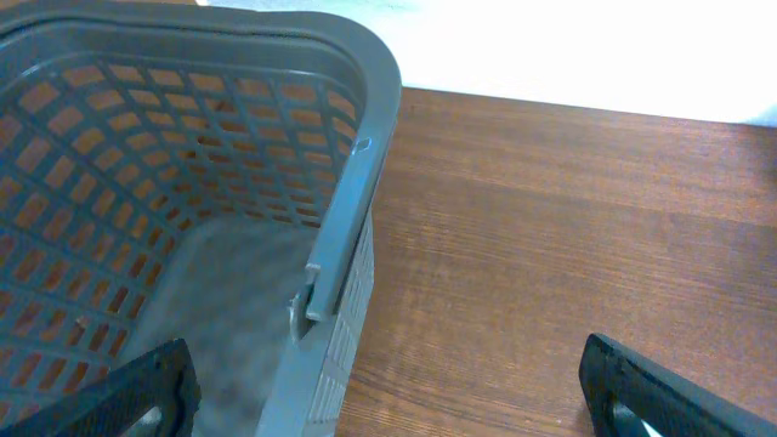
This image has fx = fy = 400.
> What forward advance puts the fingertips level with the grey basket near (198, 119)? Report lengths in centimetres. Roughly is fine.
28 centimetres
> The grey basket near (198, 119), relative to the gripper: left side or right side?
Left
